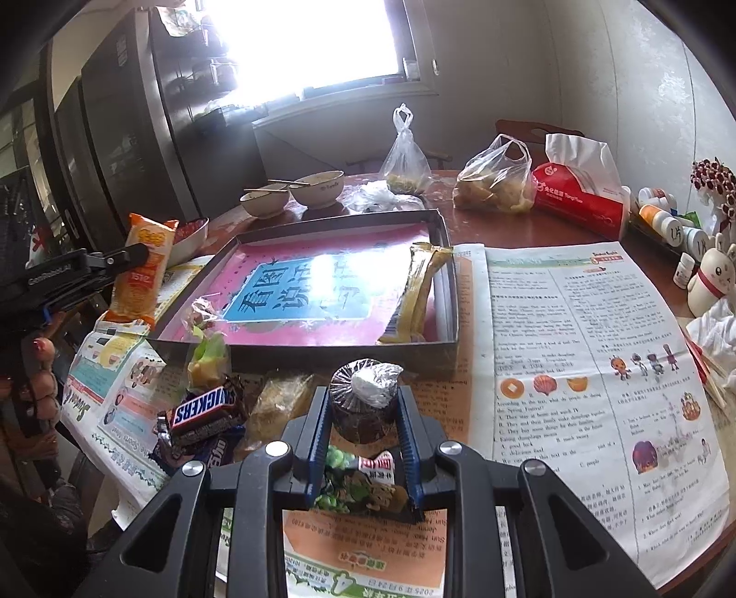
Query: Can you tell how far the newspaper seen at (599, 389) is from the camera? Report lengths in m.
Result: 0.156 m
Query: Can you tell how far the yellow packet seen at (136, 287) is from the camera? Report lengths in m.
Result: 0.171 m
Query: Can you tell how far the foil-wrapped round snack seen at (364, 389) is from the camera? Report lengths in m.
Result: 0.098 m
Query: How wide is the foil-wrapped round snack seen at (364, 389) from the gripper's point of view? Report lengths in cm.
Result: 2.6 cm
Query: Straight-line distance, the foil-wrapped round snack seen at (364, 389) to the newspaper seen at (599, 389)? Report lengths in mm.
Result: 191 mm
